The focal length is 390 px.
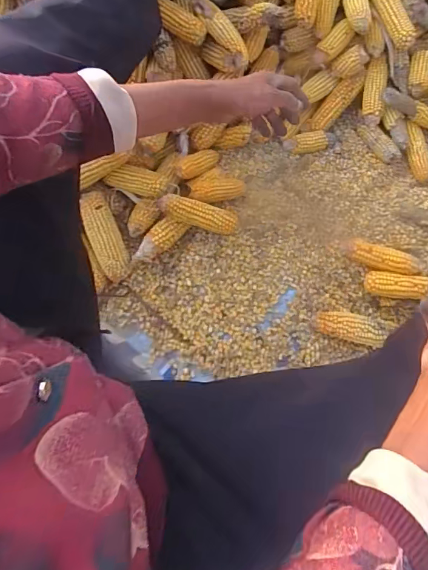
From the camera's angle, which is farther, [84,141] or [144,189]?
[144,189]

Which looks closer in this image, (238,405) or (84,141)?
(84,141)

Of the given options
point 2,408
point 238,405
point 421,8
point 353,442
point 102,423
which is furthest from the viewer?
point 421,8

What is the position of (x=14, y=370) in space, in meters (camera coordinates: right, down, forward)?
(-0.107, 0.040, 0.278)

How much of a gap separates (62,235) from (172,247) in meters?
0.29

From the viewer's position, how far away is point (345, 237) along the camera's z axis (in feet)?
2.38

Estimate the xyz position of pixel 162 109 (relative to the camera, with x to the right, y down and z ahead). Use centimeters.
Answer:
(-5.1, -18.3, 38.5)

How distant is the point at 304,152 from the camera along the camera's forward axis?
765 millimetres

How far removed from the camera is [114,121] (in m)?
0.36

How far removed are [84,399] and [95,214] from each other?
1.526 ft

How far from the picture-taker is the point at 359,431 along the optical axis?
424mm

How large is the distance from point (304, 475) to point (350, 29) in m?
0.72

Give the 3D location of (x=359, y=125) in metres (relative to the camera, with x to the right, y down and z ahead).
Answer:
(0.311, -0.345, 0.737)

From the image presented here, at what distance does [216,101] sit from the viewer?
15.19 inches

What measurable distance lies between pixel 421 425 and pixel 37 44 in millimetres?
519

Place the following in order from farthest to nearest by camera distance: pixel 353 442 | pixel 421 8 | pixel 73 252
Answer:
pixel 421 8, pixel 73 252, pixel 353 442

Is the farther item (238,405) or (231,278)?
(231,278)

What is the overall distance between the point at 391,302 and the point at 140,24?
0.62 m

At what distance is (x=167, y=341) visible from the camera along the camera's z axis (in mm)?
769

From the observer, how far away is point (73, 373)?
0.33 meters

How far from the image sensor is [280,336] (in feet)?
2.42

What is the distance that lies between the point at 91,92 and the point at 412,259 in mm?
586

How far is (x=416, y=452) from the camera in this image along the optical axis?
317 mm
